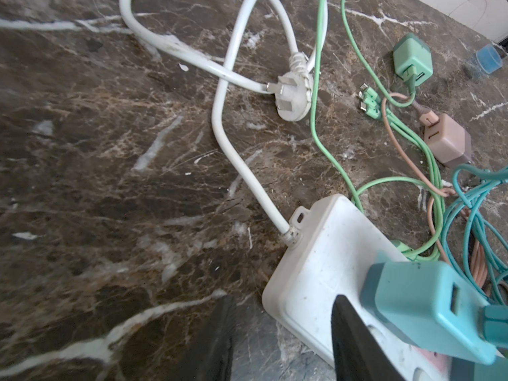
Seen by the camera, which item is not farther right, the white power strip or the green charger plug?
Answer: The white power strip.
Which would survive longer if the image were gradually cropped from the right: the green charger plug or the white power strip?
Answer: The white power strip.
To move the teal charger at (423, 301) toward the frame edge it is already nearest, should the wrist yaw left or right?
Answer: Left.
To get rid of the teal charger with a single half-width crop, which side should I cut away, left or right?
Answer: Right.
Suppose a depth sensor's output is colored so far things are bright and near things are dark. Which of the white power strip or the green charger plug shows up brighter?
Answer: The green charger plug.
